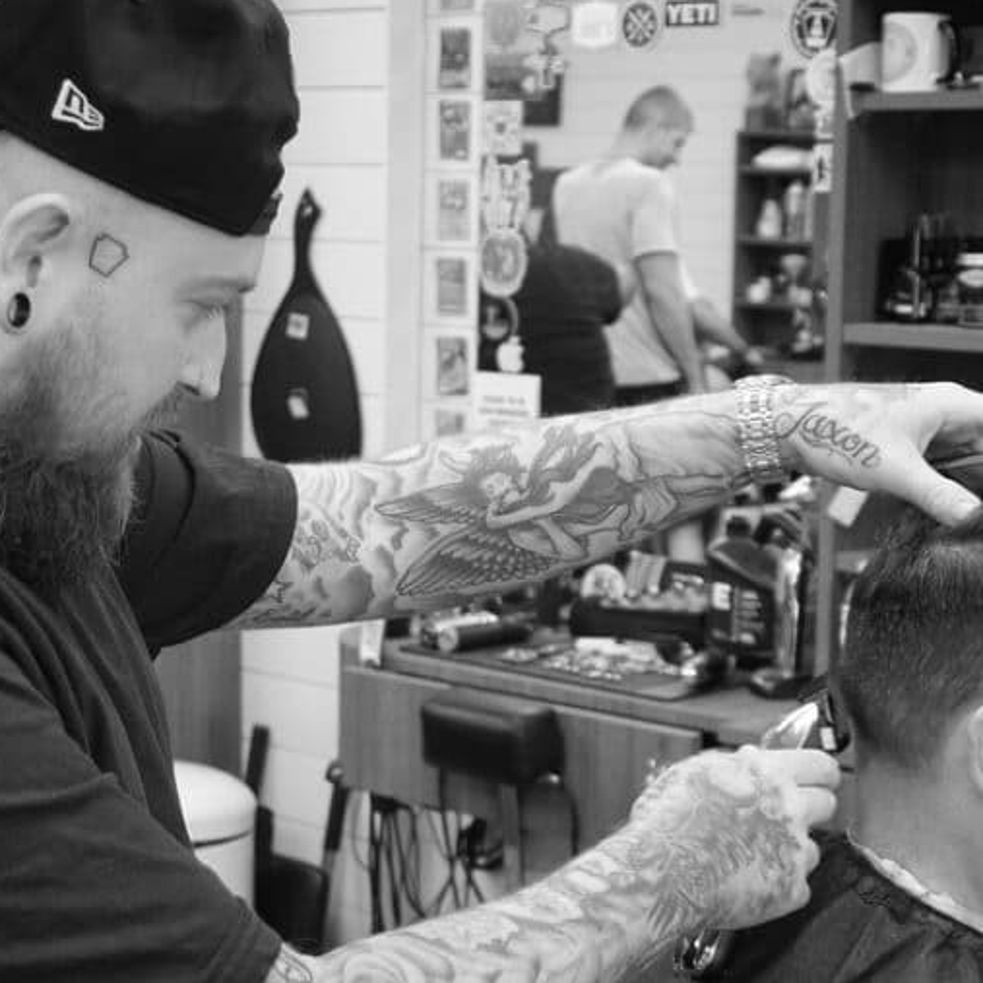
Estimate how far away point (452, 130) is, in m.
3.922
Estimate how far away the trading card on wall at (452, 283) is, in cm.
397.5
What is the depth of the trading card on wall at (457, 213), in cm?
395.1
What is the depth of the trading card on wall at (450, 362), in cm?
399.4
